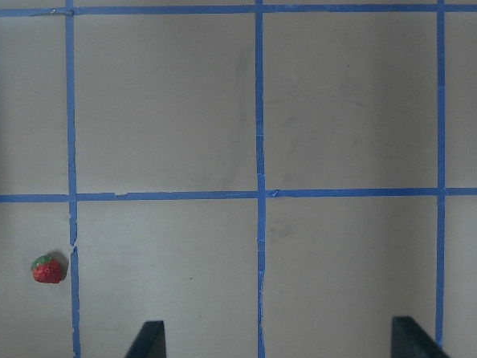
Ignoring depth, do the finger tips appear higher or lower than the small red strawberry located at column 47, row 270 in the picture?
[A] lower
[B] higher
[A] lower
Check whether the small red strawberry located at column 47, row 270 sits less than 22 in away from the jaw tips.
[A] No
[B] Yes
[B] Yes
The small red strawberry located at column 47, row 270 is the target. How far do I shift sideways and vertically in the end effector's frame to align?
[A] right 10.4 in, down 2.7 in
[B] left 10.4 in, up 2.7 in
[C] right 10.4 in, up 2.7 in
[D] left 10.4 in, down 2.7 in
[D] left 10.4 in, down 2.7 in
